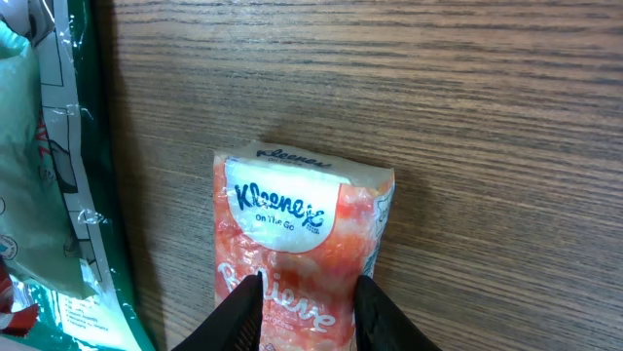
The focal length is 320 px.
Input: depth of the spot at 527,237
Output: 9.5 centimeters
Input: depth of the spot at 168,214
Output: 15.1 centimeters
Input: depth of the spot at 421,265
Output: 11.0 centimeters
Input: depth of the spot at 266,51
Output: 11.0 centimeters
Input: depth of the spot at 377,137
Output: 10.4 centimeters
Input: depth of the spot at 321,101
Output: 10.8 centimeters
